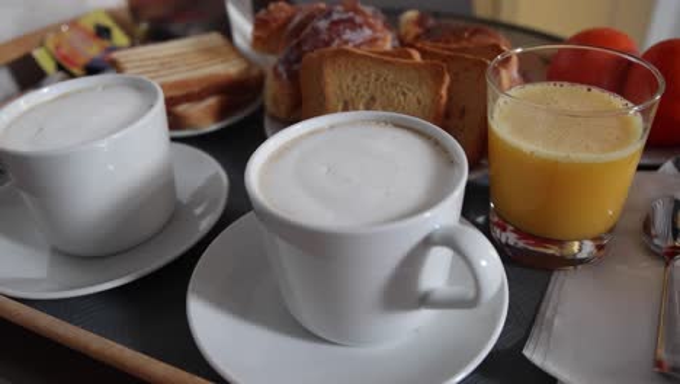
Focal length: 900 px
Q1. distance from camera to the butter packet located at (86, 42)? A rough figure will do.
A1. 64 centimeters

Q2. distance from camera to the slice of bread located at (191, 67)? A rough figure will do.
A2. 59 centimeters

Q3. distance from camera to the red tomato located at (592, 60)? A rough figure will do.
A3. 48 centimeters

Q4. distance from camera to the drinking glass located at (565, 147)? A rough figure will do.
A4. 42 centimeters

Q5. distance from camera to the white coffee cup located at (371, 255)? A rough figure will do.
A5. 36 centimeters

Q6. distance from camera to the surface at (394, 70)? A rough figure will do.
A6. 50 centimeters

